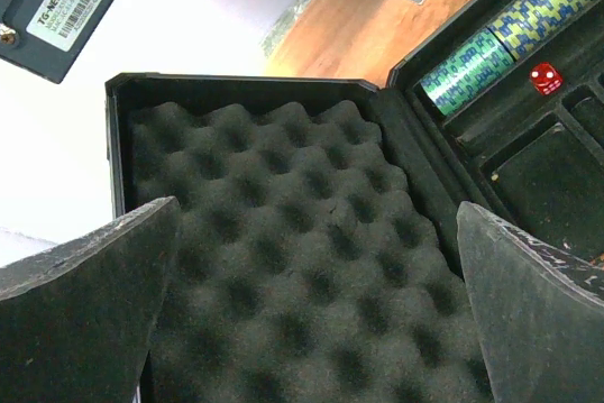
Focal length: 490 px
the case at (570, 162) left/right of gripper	right
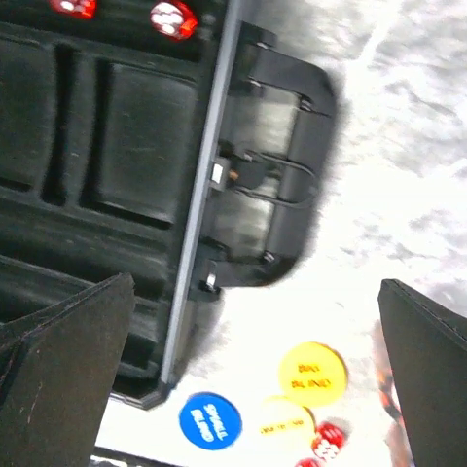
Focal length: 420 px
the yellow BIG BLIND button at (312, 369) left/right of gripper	right
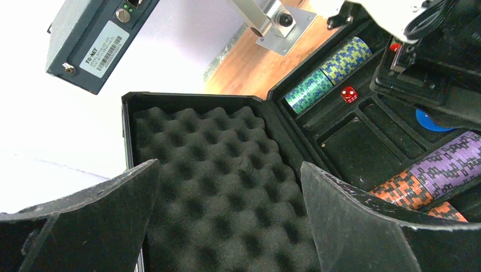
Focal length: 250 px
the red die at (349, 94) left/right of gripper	right
